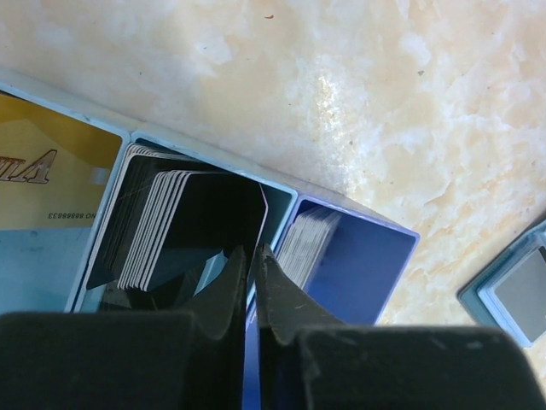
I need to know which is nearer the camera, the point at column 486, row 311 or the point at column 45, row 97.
The point at column 45, row 97
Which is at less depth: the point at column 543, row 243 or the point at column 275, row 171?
The point at column 275, row 171
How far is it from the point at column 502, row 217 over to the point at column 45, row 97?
0.321 m
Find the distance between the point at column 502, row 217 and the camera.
0.302 m
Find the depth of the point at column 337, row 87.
0.231 m
